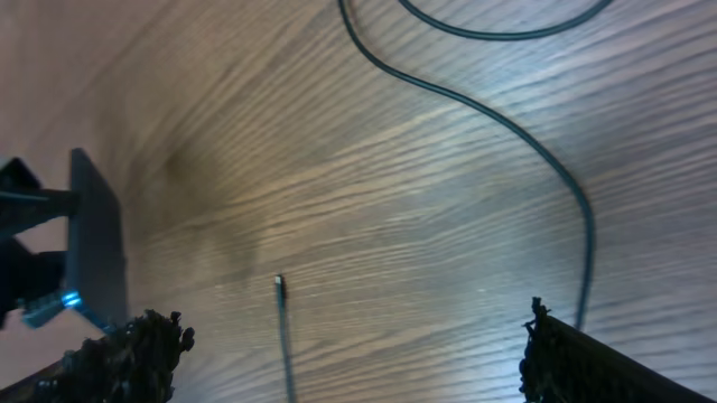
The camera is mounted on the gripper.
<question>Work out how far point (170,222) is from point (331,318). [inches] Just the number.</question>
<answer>9.1</answer>
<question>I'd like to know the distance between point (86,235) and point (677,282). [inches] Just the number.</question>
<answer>15.5</answer>
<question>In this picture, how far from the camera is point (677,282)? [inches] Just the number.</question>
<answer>8.8</answer>
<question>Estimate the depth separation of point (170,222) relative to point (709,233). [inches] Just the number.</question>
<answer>8.7</answer>
